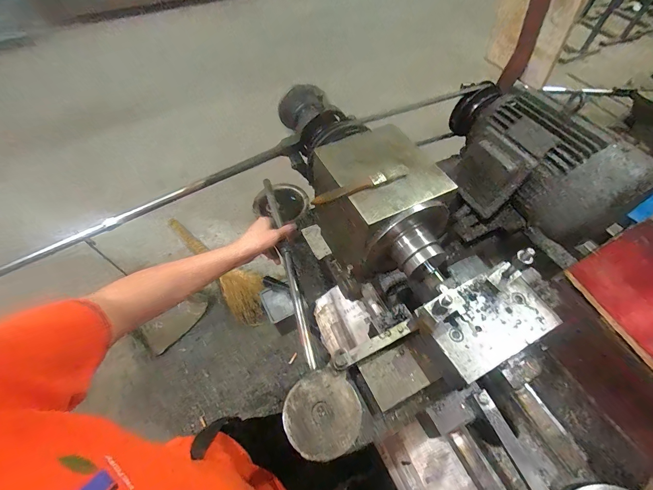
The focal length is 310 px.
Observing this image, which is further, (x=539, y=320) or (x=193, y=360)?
(x=193, y=360)

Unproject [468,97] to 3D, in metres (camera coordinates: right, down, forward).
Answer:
(0.319, -0.331, 0.691)

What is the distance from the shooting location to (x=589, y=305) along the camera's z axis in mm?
486

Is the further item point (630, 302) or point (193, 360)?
point (193, 360)

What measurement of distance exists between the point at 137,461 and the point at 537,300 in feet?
1.702

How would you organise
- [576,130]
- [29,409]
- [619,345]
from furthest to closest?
[576,130] > [619,345] > [29,409]

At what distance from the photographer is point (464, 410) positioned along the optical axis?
1.402 feet

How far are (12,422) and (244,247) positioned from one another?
34.4cm

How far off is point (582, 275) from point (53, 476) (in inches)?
25.44

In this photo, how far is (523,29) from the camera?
73.4 centimetres

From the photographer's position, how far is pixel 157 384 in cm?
123.3

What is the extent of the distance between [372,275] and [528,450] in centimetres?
33.8

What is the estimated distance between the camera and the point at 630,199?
49.8 cm

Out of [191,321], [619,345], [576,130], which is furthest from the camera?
[191,321]

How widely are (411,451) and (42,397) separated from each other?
500mm

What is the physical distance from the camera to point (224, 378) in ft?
4.165

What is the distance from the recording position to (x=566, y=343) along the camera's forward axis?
54.2 centimetres

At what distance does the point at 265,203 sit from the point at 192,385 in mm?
913

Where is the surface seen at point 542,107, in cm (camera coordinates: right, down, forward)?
(41.3, -26.3, 58.9)

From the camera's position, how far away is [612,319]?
0.462 metres

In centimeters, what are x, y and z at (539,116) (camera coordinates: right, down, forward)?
(40.3, -24.4, 58.4)

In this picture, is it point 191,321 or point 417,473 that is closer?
point 417,473

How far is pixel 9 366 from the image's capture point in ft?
0.721
